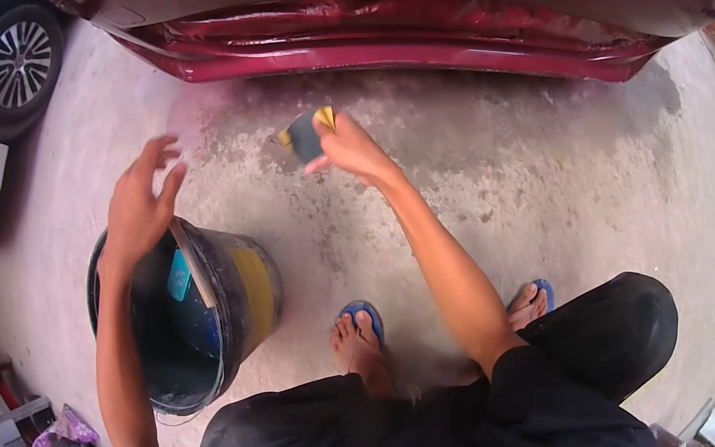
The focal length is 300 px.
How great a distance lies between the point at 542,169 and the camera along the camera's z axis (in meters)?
0.597

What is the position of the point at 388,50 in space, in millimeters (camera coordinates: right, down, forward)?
(47, -278, 419)

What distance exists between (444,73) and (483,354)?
613mm

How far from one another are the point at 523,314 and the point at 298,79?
75.5 cm

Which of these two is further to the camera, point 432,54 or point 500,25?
point 432,54

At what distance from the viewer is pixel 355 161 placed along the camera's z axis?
0.341 metres

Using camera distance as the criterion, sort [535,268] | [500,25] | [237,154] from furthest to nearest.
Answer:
[237,154] → [535,268] → [500,25]

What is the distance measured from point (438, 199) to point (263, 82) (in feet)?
1.698

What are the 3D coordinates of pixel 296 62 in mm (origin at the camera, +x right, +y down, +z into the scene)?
(-109, -279, 455)

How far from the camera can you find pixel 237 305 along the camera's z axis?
0.366 metres

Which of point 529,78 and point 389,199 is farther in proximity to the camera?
point 529,78

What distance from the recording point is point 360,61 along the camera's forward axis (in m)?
0.440

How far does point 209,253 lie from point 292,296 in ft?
1.049

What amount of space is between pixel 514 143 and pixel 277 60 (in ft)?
1.772

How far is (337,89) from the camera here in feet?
2.151

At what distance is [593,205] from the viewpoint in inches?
23.06

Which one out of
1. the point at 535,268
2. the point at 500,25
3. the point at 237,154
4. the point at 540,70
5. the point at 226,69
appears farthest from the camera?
the point at 237,154

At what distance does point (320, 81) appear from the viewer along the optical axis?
0.661 meters

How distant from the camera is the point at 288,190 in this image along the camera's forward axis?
2.140ft

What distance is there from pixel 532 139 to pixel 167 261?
87.4 centimetres

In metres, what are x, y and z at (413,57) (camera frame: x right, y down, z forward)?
(0.086, -0.269, 0.423)

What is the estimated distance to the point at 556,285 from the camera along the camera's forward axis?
0.585 meters

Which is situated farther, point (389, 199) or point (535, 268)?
point (535, 268)
